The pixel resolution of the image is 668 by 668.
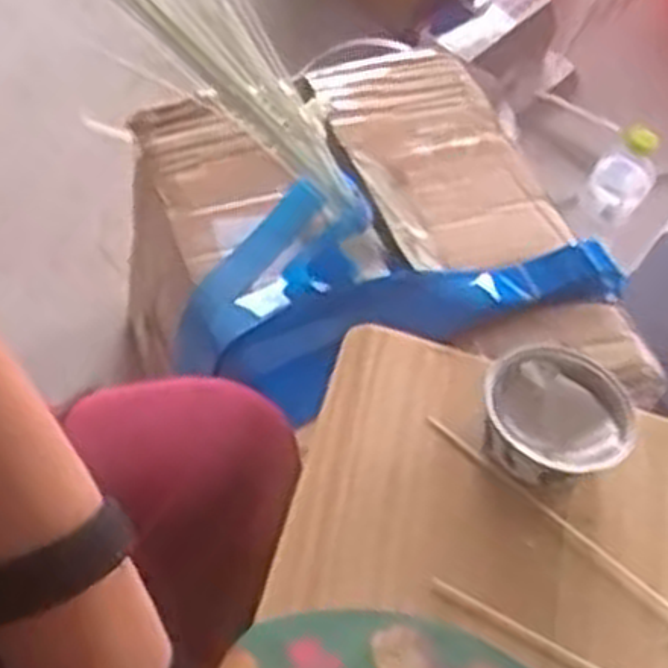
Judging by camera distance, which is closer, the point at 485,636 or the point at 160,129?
the point at 485,636

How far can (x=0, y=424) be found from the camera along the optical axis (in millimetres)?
394

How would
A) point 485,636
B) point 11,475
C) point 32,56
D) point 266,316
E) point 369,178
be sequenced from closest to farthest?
point 11,475 → point 485,636 → point 266,316 → point 369,178 → point 32,56

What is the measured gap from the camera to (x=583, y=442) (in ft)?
2.161

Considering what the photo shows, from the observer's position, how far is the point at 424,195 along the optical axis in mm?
1092

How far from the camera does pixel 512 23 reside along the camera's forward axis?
1771mm

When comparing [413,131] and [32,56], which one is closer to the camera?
[413,131]

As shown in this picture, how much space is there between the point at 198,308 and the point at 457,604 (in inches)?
17.72

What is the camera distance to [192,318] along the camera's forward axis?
0.998 metres

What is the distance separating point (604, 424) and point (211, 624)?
25.1cm

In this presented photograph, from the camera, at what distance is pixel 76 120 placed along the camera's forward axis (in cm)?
154.0

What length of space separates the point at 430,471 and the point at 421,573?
2.59 inches

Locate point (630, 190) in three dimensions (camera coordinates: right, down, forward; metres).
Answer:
(0.341, -0.167, 1.392)

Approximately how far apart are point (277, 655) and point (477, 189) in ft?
2.049

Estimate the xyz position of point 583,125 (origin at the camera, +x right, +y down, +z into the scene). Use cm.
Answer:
(34.1, -29.0, 164.9)

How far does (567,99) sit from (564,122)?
0.040m

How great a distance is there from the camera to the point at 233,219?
1030mm

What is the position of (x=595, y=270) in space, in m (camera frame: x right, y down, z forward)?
(0.228, -0.056, 1.052)

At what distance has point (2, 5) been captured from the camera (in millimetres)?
1699

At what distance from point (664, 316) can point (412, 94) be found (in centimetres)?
35.9

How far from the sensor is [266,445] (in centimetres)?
68.7

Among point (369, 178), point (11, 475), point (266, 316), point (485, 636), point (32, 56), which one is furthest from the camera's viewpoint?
point (32, 56)
